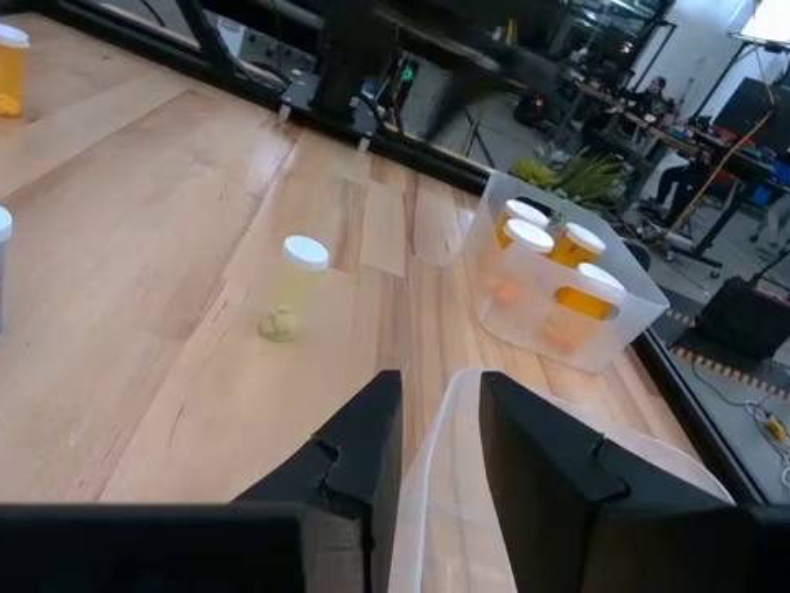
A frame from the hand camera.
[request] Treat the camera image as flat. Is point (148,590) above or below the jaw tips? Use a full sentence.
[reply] Point (148,590) appears below the jaw tips in the camera image.
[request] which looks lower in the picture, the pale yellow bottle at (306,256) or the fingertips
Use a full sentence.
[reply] In the picture, the fingertips appear lower than the pale yellow bottle at (306,256).
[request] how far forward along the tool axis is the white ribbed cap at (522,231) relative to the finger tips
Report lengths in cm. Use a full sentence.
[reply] In the pointing direction, the distance still to close between the jaws and the white ribbed cap at (522,231) is 35.8 cm.
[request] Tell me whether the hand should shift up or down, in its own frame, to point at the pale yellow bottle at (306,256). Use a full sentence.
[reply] In the gripper frame, the vertical direction toward the pale yellow bottle at (306,256) is down.
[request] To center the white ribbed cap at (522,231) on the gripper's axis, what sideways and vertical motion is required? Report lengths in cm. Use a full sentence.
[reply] In the gripper's own frame, pointing the fingers straight at the white ribbed cap at (522,231) calls for a shift of 9.8 cm right and 5.1 cm down.
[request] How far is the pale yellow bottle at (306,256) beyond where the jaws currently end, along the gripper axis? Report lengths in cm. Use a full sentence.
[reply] In the pointing direction, the distance still to close between the jaws and the pale yellow bottle at (306,256) is 19.4 cm.
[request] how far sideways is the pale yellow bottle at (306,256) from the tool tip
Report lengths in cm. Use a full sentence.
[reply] To be in line with the pale yellow bottle at (306,256), the fingertips should slide 6.1 cm left.
